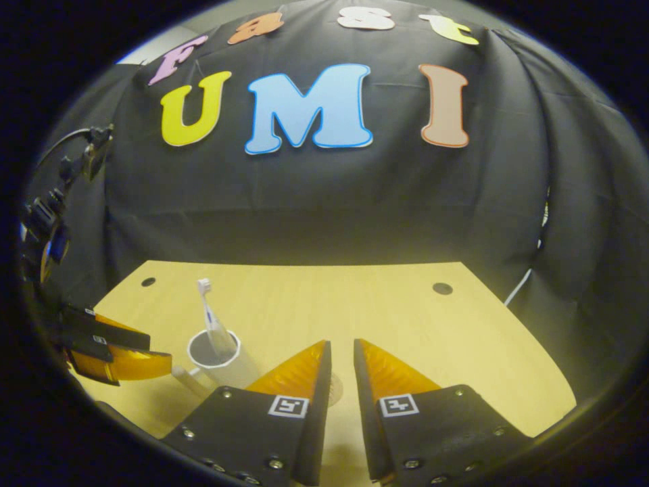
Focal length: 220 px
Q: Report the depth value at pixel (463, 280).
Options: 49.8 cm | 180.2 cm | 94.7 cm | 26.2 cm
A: 49.8 cm
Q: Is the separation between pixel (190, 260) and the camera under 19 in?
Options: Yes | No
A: No
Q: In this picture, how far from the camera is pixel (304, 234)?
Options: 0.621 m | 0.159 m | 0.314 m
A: 0.621 m
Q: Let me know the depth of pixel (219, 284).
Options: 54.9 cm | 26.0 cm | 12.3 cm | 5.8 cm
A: 54.9 cm
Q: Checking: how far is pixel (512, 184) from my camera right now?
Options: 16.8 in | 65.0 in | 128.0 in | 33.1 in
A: 16.8 in
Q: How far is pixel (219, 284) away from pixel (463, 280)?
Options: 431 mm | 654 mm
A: 654 mm
